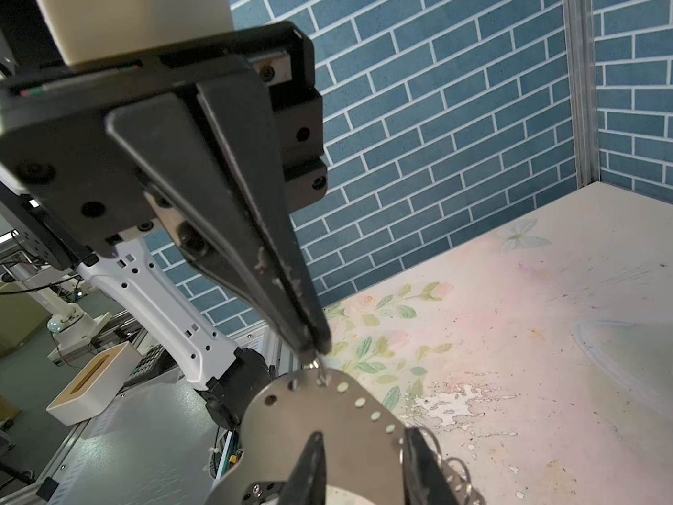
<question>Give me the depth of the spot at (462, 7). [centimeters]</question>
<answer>57.9 cm</answer>
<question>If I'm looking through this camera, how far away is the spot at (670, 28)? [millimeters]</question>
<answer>455 mm</answer>
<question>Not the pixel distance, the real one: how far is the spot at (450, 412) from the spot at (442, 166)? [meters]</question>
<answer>0.471 m</answer>
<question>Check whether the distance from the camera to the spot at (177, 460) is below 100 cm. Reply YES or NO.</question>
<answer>YES</answer>
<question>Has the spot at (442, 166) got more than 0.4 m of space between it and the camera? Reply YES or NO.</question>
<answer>YES</answer>
